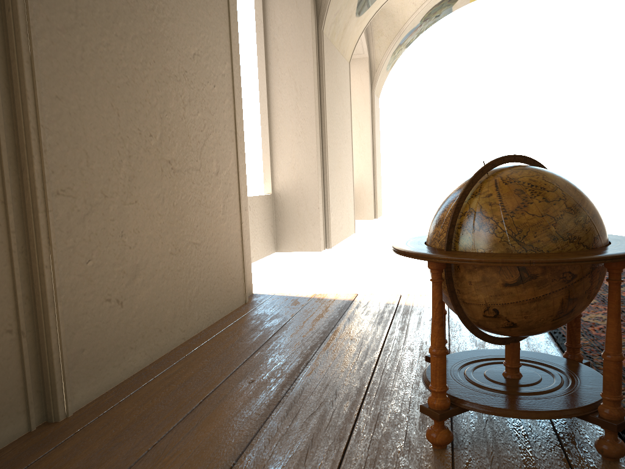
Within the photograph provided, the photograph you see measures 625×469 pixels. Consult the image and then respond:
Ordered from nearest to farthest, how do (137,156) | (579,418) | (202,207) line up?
1. (579,418)
2. (137,156)
3. (202,207)

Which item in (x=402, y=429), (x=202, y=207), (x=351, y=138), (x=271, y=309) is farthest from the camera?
(x=351, y=138)

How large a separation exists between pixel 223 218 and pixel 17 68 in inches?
111

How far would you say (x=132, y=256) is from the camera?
13.0 feet

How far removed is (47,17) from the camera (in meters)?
3.14

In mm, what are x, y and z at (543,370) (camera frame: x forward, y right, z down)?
(3054, 1304, 705)

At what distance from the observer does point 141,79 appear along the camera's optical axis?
4.12 meters

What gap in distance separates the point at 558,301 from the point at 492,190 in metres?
0.60

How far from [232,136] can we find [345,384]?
3298mm

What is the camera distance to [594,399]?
2.63 meters

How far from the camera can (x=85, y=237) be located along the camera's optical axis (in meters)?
3.45

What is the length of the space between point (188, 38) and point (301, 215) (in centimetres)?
574

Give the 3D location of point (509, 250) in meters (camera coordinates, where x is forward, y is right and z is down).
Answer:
(2.48, 0.91, 0.02)

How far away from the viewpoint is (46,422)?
3191 millimetres

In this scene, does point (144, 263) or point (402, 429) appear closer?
point (402, 429)

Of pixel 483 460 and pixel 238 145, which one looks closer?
pixel 483 460

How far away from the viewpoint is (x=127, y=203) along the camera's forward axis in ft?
12.8

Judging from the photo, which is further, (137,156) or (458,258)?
(137,156)

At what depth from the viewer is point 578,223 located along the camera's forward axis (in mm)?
2499

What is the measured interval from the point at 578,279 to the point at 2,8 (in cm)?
328

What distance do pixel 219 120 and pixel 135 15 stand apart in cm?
159

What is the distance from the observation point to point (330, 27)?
10792mm

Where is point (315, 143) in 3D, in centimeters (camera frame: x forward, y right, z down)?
(1016, 6, -192)
